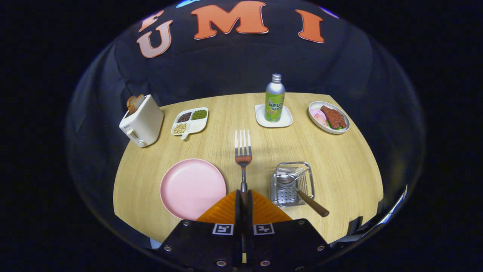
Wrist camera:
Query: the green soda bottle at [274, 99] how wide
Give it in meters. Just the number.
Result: 0.057
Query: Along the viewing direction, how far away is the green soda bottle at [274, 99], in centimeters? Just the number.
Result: 35.1
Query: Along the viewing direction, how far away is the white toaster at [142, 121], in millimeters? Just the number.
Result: 338
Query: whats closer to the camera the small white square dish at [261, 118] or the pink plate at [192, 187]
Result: pink plate
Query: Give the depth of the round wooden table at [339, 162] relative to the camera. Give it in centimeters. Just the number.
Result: 31.2
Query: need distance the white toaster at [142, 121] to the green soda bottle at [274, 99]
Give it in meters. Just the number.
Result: 0.475
